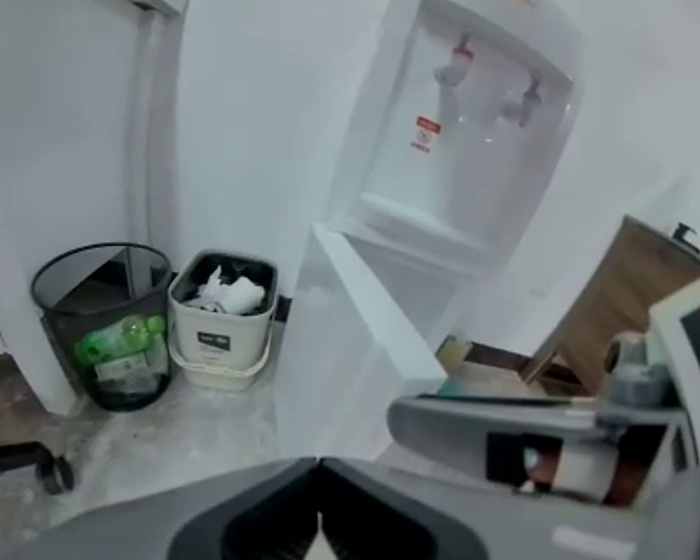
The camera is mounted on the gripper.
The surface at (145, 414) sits 0.366 meters from the camera.
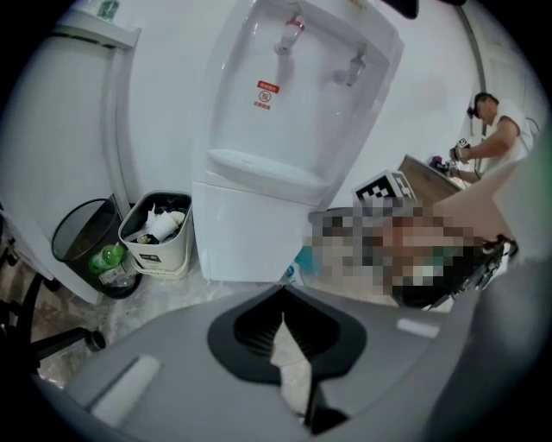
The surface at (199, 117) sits 0.140 meters from the camera.
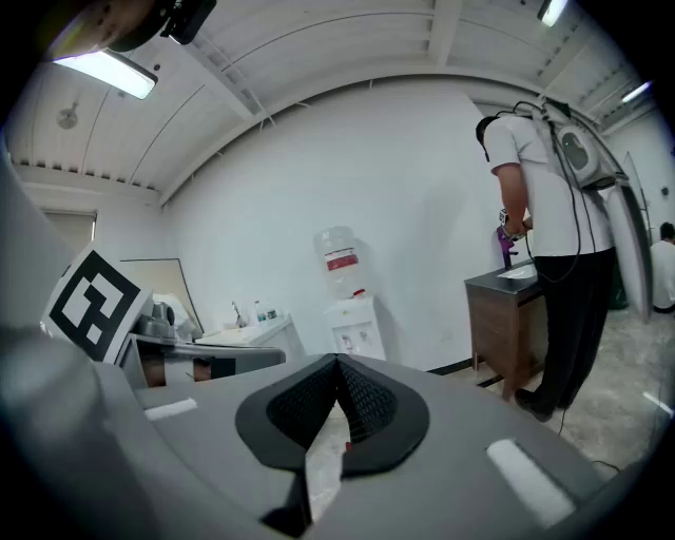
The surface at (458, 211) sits 0.879 meters from the camera.
